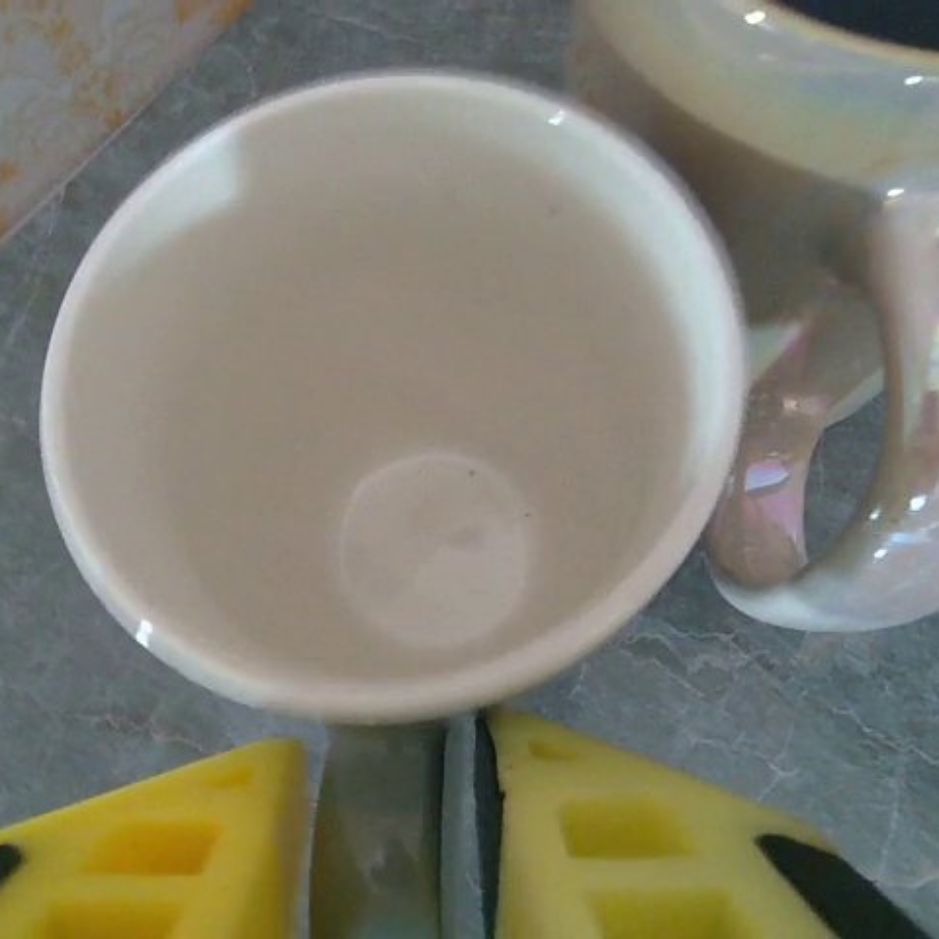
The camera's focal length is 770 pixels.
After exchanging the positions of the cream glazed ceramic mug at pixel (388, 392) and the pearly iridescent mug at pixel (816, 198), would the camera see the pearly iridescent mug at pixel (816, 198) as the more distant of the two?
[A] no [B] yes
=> B
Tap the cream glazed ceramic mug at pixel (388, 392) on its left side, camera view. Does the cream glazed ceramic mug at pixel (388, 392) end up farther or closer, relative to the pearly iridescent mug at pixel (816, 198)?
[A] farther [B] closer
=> B
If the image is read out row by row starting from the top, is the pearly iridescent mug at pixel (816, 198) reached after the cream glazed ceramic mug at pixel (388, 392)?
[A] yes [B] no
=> B
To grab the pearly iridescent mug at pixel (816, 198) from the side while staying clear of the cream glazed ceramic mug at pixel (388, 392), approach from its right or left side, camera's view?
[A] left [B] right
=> B
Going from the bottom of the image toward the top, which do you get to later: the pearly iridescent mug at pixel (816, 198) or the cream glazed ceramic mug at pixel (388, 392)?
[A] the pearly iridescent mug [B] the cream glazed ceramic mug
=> A
